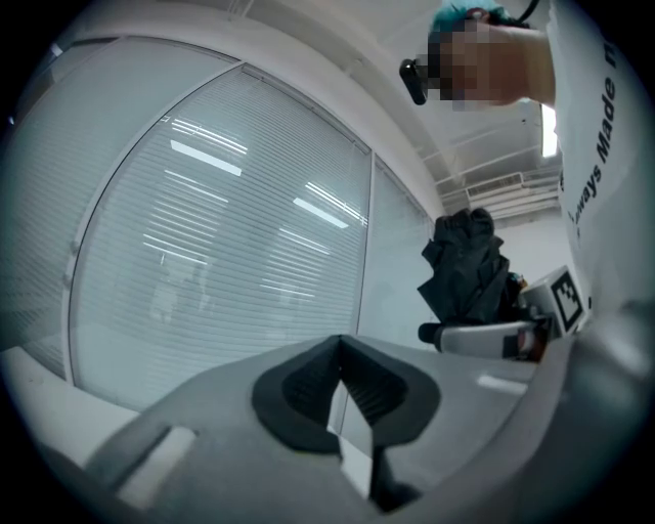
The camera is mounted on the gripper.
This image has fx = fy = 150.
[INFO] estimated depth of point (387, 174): 140 centimetres
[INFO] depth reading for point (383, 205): 124 centimetres
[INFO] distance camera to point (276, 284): 65 centimetres
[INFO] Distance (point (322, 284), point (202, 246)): 57 centimetres
